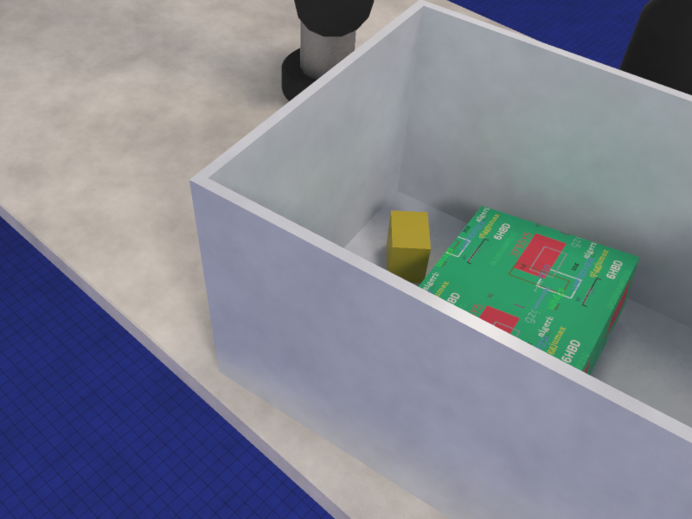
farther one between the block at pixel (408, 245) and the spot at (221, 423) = The spot at (221, 423)
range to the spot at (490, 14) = 2.36 meters
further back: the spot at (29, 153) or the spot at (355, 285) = The spot at (29, 153)
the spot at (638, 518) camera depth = 0.39 meters
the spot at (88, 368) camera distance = 1.34 meters
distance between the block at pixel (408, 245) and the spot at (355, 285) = 0.24 meters
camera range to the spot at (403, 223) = 0.66 meters
